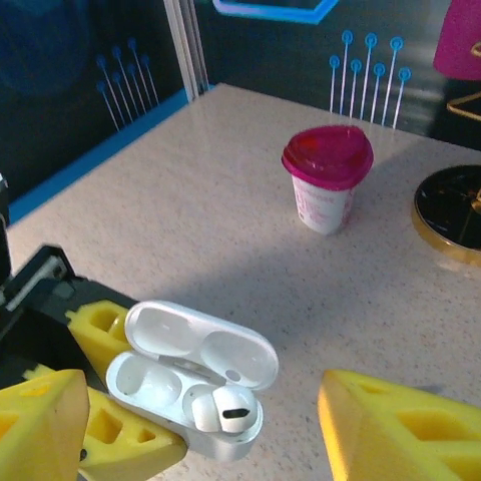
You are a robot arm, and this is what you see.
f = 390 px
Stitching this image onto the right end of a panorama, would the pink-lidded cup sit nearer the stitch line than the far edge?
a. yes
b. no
b.
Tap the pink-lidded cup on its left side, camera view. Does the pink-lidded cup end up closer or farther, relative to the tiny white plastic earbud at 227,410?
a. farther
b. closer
a.
